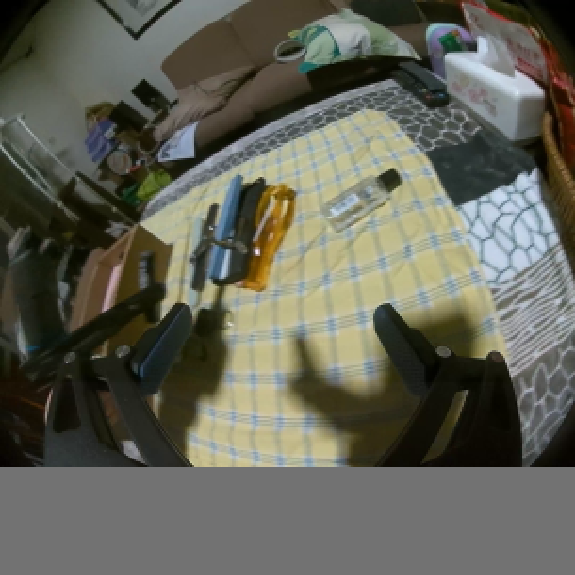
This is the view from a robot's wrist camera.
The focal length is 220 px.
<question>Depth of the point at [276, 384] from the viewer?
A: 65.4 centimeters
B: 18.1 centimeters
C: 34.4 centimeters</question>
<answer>B</answer>
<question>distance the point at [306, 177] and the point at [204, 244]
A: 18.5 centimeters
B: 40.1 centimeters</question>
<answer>A</answer>
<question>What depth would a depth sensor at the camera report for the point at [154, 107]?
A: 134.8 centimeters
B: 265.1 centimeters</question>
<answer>A</answer>
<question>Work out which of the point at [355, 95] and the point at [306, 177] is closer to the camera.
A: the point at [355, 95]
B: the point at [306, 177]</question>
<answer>B</answer>
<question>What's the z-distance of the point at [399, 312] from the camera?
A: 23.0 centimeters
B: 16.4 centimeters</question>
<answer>B</answer>
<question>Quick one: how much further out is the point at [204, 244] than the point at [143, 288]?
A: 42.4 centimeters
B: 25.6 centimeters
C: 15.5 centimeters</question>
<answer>C</answer>
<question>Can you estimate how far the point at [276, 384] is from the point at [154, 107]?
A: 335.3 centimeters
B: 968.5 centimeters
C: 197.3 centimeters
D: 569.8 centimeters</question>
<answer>C</answer>
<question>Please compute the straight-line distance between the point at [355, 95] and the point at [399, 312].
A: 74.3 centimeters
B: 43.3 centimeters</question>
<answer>B</answer>
